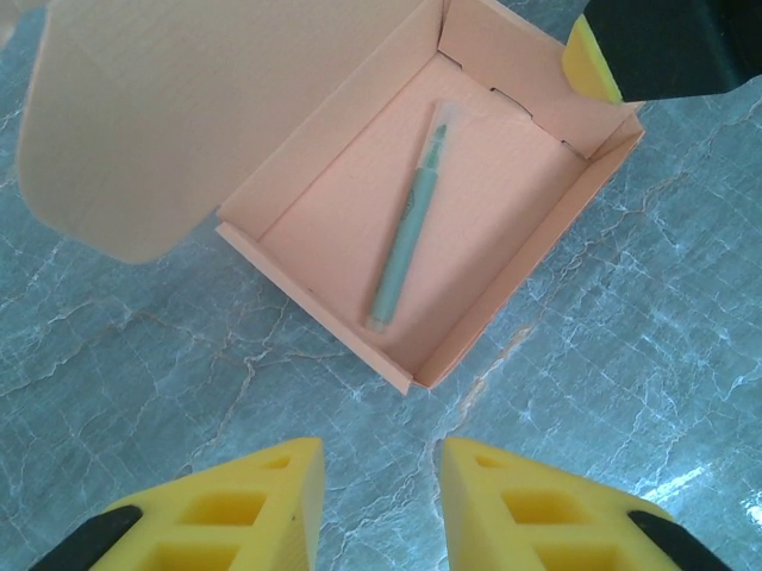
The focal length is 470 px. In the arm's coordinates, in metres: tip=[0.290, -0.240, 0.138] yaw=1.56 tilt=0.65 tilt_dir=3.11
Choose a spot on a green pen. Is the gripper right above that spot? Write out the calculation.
Green pen: at (408, 220)
Where the gripper would land: (382, 414)
Gap right in the image ~ 0.014 m
Gap up in the image ~ 0.091 m
Image right, in the arm's axes = (cos(yaw), sin(yaw)) = (cos(1.56), sin(1.56)) = (0.011, 1.000)
Image up, in the arm's axes = (-sin(yaw), cos(yaw)) = (-1.000, 0.011)
Move = gap right * image right + gap up * image up = 0.014 * (0.011, 1.000) + 0.091 * (-1.000, 0.011) = (-0.091, 0.015) m
Target = tip + move = (0.290, -0.240) + (-0.091, 0.015) = (0.199, -0.225) m
Distance to move = sqrt((-0.091)**2 + 0.015**2) = 0.092 m
Lined up (within 0.02 m)? 0.092 >= 0.02, so no
